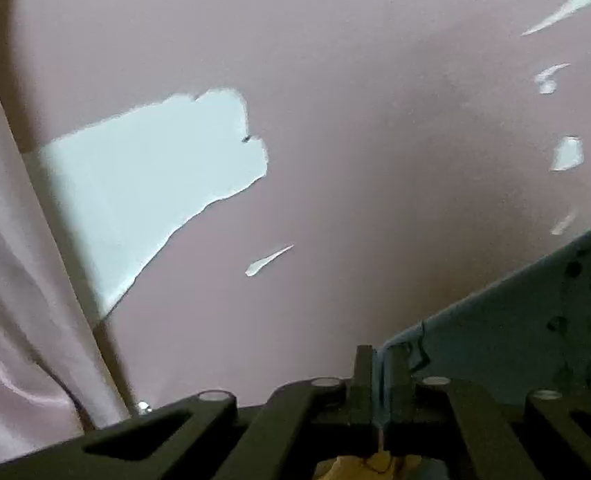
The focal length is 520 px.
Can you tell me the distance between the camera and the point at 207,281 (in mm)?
318

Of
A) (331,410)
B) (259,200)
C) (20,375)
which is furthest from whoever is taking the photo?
(259,200)

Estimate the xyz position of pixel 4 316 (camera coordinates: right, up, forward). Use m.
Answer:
(-0.155, -0.040, 0.239)

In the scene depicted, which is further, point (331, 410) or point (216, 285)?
point (216, 285)

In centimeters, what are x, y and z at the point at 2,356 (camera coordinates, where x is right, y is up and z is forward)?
(-15.8, -6.1, 23.7)

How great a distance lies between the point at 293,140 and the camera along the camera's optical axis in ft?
1.021

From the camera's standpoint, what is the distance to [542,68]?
0.339m

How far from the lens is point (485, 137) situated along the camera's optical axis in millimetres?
345

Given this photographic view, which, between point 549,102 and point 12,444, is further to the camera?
point 549,102

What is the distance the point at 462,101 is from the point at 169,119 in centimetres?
19.4

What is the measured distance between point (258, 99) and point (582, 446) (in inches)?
10.48

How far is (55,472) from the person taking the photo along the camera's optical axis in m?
0.066

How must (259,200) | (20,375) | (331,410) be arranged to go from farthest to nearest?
(259,200) > (20,375) > (331,410)

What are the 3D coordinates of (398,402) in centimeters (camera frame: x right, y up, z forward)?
(2.1, -3.5, 10.5)

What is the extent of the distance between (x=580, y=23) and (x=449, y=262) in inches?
8.64

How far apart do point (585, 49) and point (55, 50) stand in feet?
1.242

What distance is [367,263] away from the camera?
345 millimetres

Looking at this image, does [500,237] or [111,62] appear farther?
[500,237]

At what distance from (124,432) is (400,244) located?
28.6cm

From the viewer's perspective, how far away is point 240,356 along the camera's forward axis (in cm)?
33.4

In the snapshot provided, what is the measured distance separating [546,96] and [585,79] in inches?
1.82

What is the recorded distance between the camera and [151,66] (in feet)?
0.902

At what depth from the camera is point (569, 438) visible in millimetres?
70
